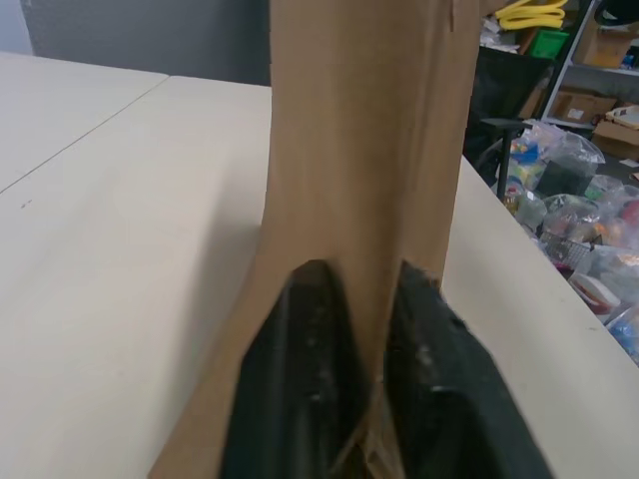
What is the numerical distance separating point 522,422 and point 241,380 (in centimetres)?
4.3

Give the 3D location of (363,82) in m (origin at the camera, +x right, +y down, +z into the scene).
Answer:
(0.008, -0.027, 0.067)

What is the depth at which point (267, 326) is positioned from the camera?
0.064 meters

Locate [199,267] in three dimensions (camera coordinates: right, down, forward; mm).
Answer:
(-73, 17, 240)

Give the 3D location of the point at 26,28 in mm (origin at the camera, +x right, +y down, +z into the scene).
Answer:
(-535, -389, 714)

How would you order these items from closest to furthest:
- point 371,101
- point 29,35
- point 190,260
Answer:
point 371,101 < point 190,260 < point 29,35

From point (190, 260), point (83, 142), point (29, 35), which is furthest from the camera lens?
point (29, 35)

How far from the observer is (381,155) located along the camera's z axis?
0.218 ft

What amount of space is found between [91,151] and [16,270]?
0.534 feet

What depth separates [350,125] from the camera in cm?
6.9

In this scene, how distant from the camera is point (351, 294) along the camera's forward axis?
0.071 metres

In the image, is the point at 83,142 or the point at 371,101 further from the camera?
the point at 83,142

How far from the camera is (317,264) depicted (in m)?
0.078

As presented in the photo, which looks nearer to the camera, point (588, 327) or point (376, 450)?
point (376, 450)

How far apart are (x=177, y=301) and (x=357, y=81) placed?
17.9cm

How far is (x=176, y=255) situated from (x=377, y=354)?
0.204 m

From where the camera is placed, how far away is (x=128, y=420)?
0.154 metres

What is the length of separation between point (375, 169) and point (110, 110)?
454mm

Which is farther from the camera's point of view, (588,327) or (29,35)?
(29,35)

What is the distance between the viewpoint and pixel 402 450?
63 millimetres

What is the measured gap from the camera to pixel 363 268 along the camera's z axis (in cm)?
7.0

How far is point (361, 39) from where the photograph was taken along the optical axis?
66mm

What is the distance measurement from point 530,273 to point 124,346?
0.926 ft
